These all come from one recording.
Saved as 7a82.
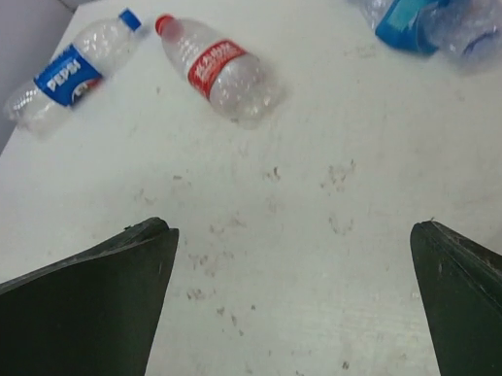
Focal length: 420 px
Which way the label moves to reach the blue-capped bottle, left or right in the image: right.
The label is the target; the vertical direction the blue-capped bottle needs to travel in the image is down.
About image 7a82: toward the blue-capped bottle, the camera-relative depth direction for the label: closer
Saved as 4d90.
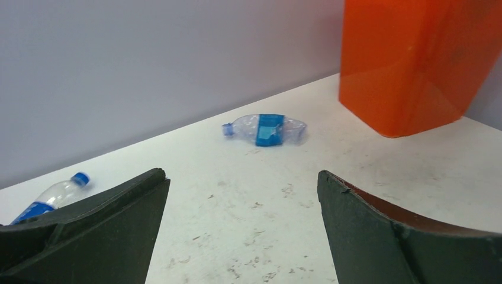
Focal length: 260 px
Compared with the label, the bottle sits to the left in the photo.
